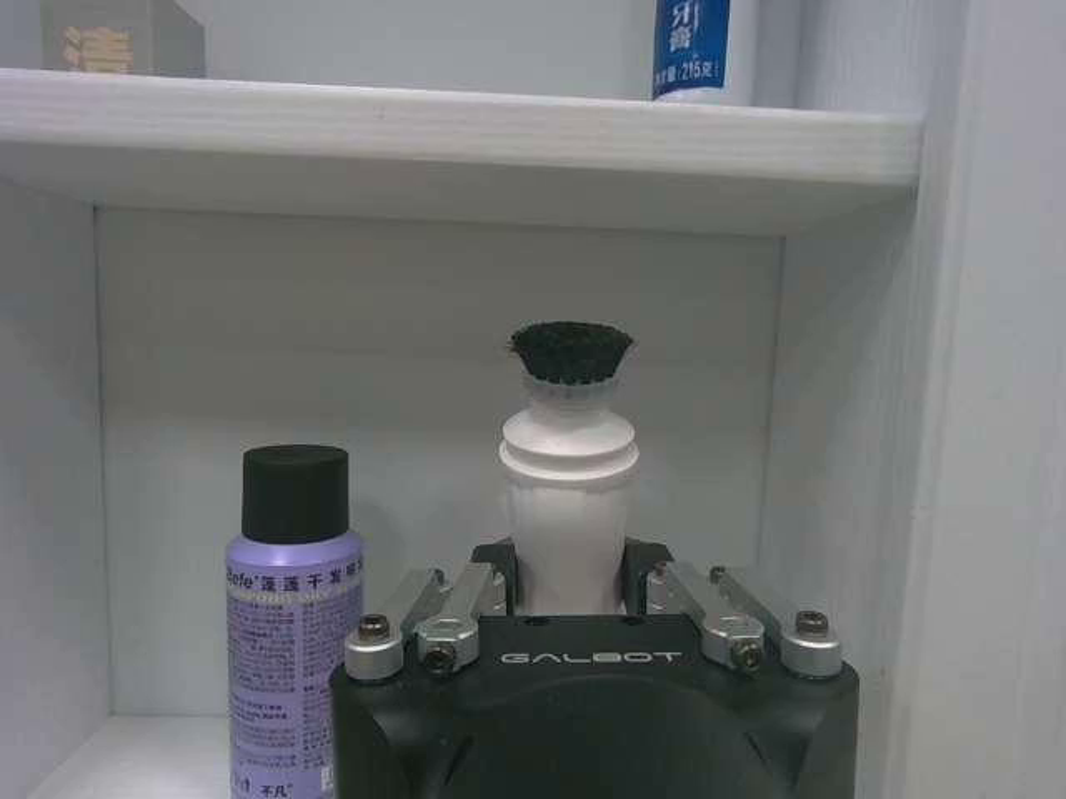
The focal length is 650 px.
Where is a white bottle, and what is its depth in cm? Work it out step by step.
Position in the image: (705, 37)
Endpoints: (655, 48), (756, 53)
Apparent size = sqrt((756 - 655)^2 + (53 - 48)^2) = 101 px
Physical size: about 3.4 cm
Distance = focal length * physical size / apparent size = 650 * 3.4 / 101 = 21.9 cm
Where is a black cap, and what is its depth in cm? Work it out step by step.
Position in the image: (297, 481)
Endpoints: (244, 494), (347, 494)
Apparent size = 347 - 244 = 103 px
Physical size: about 3.2 cm
Distance = focal length * physical size / apparent size = 650 * 3.2 / 103 = 20.2 cm
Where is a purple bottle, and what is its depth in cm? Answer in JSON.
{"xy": [293, 561], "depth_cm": 20.4}
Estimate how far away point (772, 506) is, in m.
0.256
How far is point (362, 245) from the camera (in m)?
0.247
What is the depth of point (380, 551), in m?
0.263
